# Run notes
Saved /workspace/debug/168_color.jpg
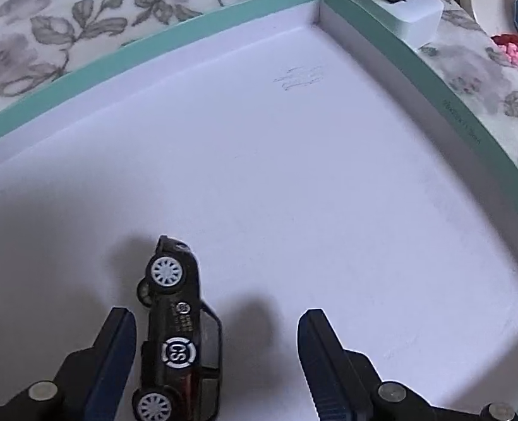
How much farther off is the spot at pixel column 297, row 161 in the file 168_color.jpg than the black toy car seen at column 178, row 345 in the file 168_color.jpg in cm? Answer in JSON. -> {"answer_cm": 6.3}
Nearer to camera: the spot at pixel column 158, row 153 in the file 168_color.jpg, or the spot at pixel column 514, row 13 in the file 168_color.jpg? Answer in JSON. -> {"answer": "spot at pixel column 158, row 153 in the file 168_color.jpg"}
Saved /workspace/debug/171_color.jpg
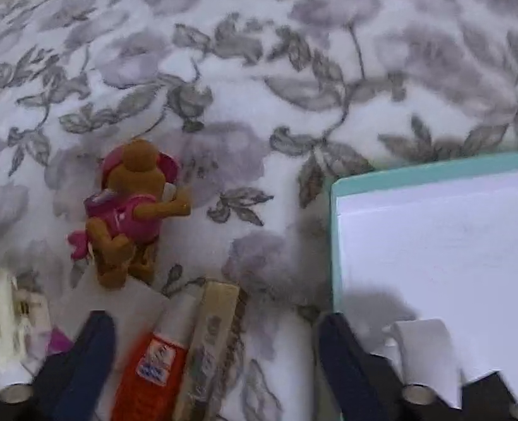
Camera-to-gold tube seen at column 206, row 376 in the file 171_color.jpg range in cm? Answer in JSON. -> {"answer_cm": 15.0}
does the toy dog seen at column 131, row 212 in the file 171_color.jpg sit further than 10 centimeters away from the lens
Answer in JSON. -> {"answer": true}
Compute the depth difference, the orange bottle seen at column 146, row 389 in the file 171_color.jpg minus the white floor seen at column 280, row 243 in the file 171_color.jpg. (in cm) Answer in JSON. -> {"answer_cm": -3.9}
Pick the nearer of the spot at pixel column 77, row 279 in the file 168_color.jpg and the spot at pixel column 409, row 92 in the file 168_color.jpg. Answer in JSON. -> {"answer": "spot at pixel column 77, row 279 in the file 168_color.jpg"}
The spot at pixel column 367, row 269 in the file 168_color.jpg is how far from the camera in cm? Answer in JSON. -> {"answer_cm": 15.6}
